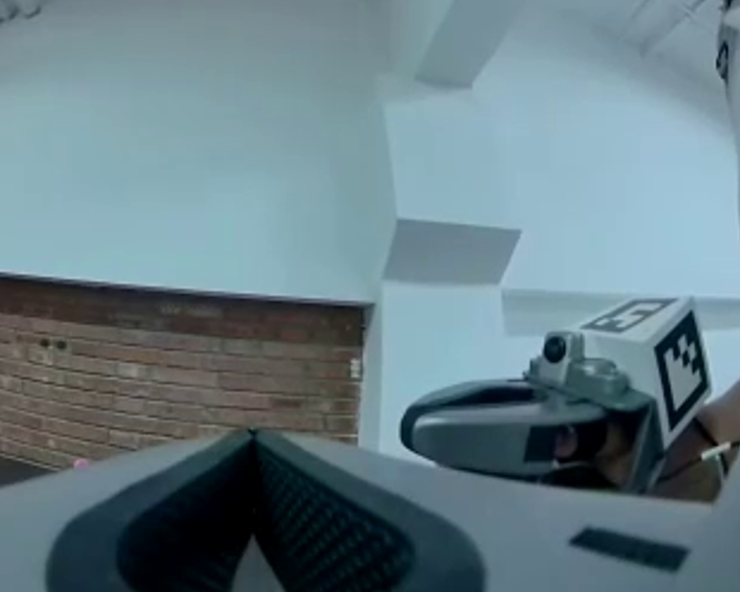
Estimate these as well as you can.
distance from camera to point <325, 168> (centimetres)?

It's 115.8 cm away.

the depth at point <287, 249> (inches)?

Its depth is about 42.5 in.

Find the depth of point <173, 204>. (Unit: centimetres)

99.0 cm or so.

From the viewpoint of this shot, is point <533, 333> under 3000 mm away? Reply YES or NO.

YES.

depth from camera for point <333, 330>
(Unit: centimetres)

Estimated at 122.3 cm.

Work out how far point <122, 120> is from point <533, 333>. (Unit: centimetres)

I'd say 164.4 cm.

